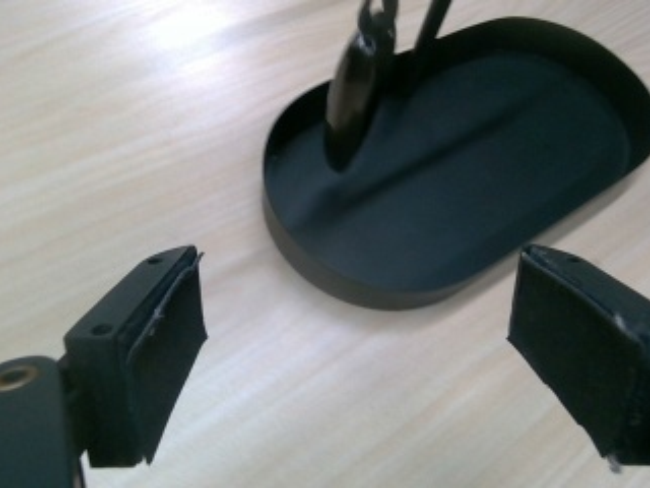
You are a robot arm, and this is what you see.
[INFO] viewer distance to pixel (92,173): 265 mm.
[INFO] dist pixel (96,96) to the fob at (352,96): 192 mm.
[INFO] direct distance pixel (116,149)–pixel (313,145): 126 mm.
[INFO] more distant: the fob at (352,96) or pixel (96,96): Pixel (96,96).
[INFO] dist pixel (358,419) to pixel (57,446): 185 mm.
